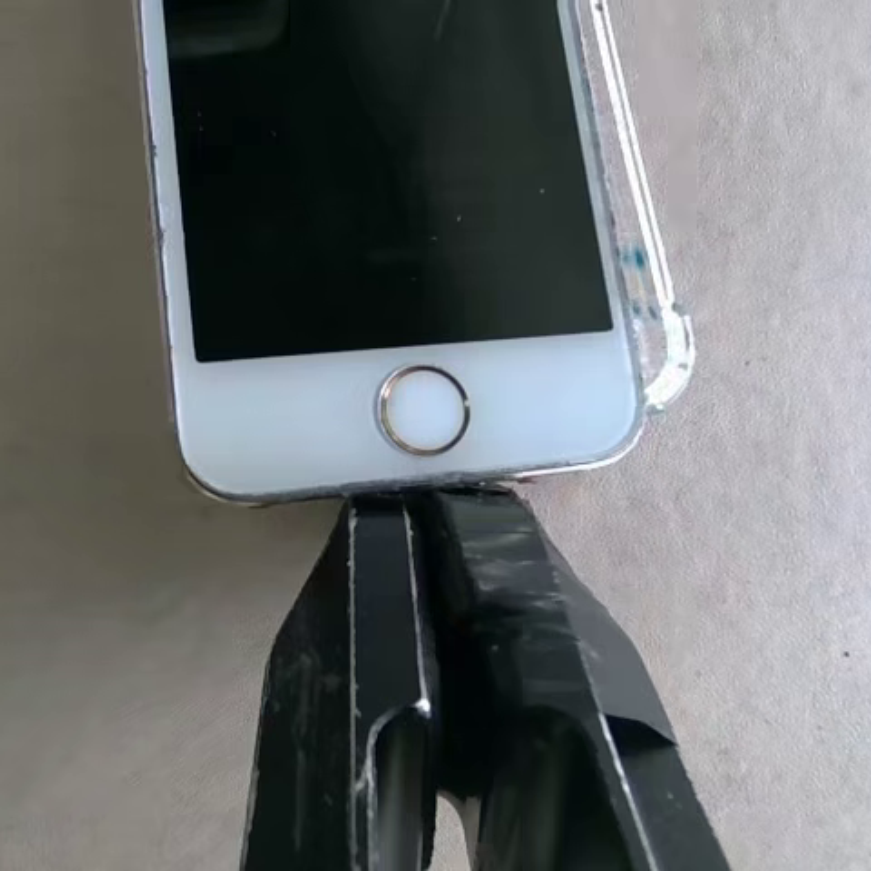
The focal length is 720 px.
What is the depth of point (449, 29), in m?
0.090
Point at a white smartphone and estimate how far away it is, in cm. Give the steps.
Position in the image: (391, 276)
Opposite edges: (158, 255), (609, 212)
Span in the image = sqrt((609 - 158)^2 + (255 - 212)^2) = 453 px
Physical span: about 5.6 cm
Depth = focal length * physical span / span in the image = 720 * 5.6 / 453 = 8.9 cm
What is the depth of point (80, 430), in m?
0.093
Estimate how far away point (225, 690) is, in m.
0.095
